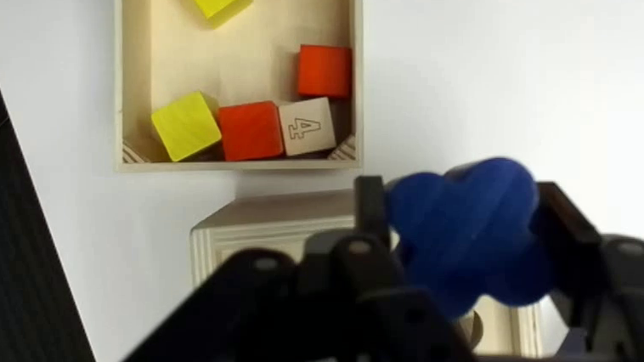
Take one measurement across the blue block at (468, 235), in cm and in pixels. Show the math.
Actual size ≈ 3.0 cm
Edges: (455, 169), (481, 296)
Apparent size = √((481 - 455)² + (296 - 169)²) = 130 px
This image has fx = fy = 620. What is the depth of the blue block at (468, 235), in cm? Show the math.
Depth = focal length × actual size / apparent size = 620 × 3.0 / 130 = 14.3 cm
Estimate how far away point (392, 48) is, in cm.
39.2
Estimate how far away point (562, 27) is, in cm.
39.6
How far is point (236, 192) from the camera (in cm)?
38.8
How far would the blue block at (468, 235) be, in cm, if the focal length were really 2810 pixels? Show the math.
Depth = focal length × actual size / apparent size = 2810 × 3.0 / 130 = 64.8 cm
